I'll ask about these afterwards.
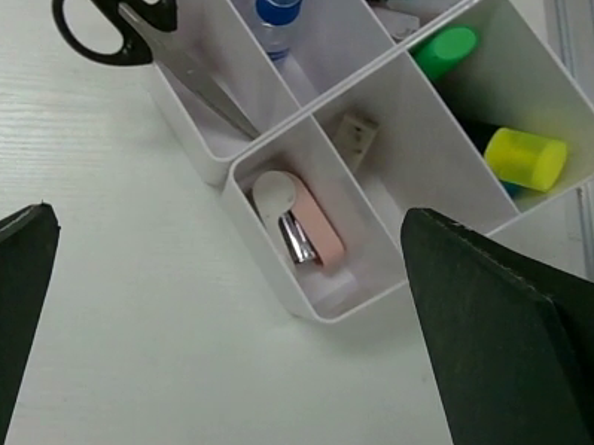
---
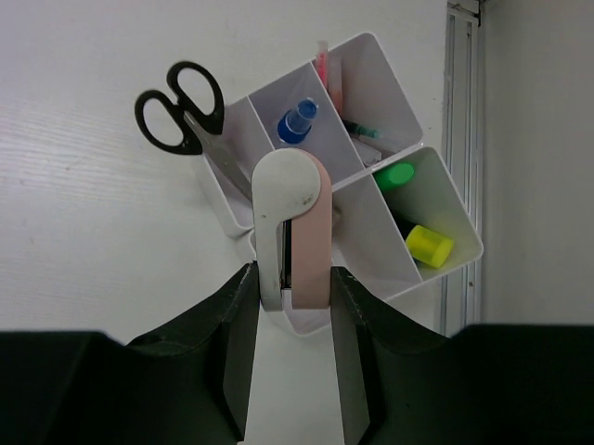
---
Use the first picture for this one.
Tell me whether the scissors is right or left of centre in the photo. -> left
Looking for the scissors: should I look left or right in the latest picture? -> left
